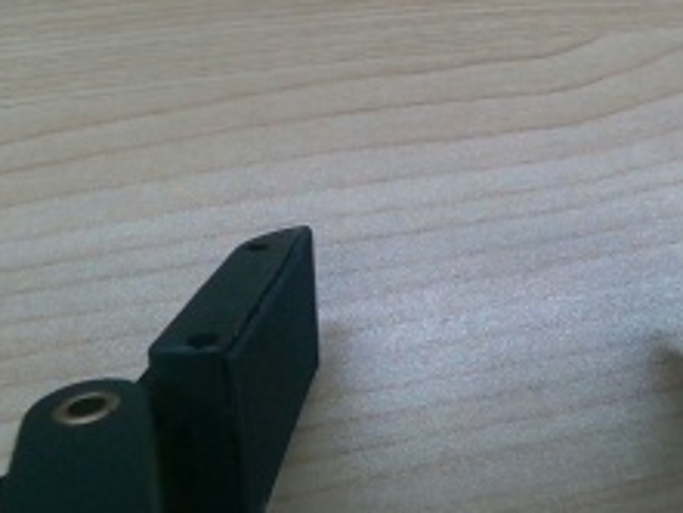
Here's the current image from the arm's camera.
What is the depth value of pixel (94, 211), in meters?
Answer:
0.132 meters.
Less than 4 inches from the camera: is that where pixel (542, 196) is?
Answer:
No.
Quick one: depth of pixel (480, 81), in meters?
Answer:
0.136 meters.
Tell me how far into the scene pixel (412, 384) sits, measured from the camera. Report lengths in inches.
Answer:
4.3 inches.
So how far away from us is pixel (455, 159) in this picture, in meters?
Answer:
0.128 meters.
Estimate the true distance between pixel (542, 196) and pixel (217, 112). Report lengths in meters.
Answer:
0.067 meters.
